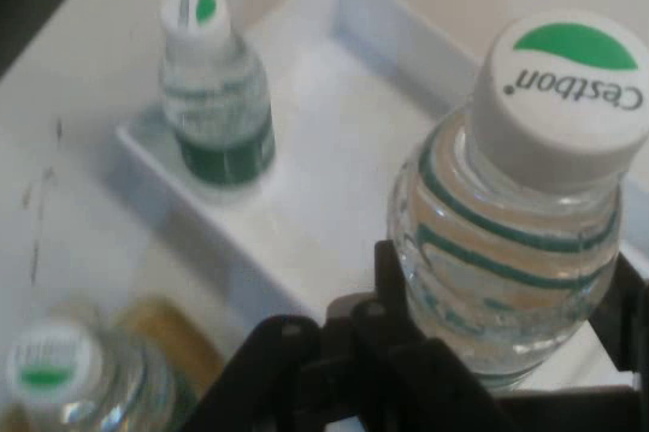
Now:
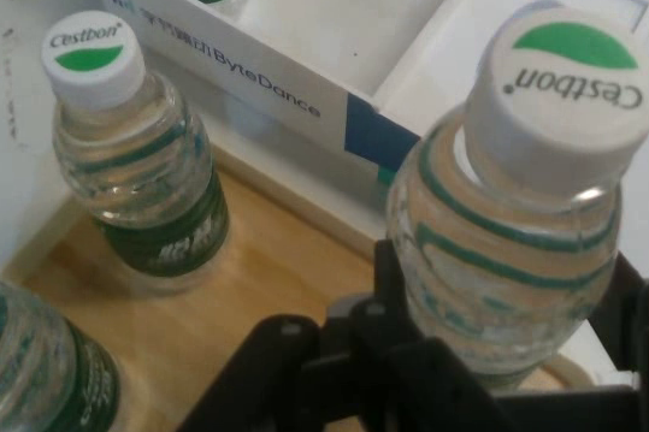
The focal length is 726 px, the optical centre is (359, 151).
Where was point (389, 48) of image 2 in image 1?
hidden
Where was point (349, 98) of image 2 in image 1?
hidden
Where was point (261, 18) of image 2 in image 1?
[282, 193]
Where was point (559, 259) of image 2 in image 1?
moved
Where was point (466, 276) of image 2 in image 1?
moved
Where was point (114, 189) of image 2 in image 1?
out of view
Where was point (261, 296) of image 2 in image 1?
out of view
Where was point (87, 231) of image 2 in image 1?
hidden
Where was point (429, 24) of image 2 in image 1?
hidden
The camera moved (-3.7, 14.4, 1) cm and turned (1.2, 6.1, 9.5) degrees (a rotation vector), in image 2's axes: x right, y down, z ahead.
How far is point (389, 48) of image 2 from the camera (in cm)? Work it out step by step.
Match in image 1: hidden, so can't triangulate
Depth ≈ 49.2 cm
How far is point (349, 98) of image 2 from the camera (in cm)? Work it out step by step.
Match in image 1: hidden, so can't triangulate
Depth ≈ 38.7 cm
